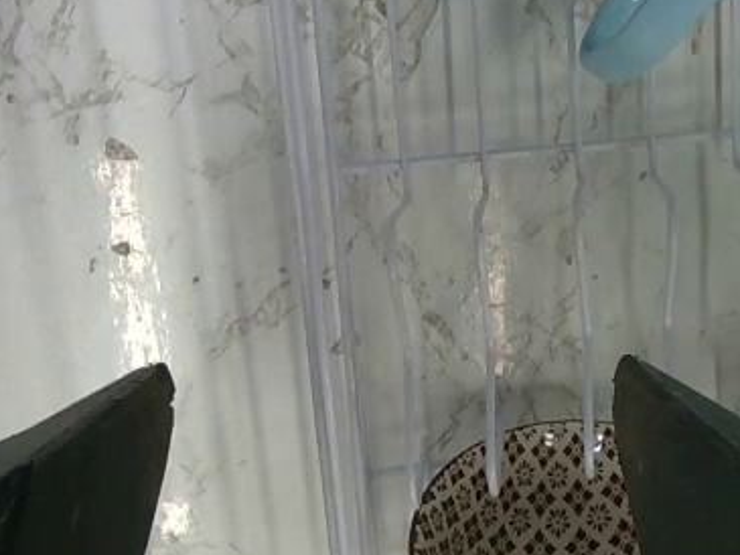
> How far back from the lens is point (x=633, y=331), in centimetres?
31 centimetres
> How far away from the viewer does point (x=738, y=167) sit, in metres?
0.30 metres
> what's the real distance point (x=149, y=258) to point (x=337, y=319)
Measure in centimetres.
7 centimetres
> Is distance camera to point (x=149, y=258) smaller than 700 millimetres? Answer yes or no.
yes
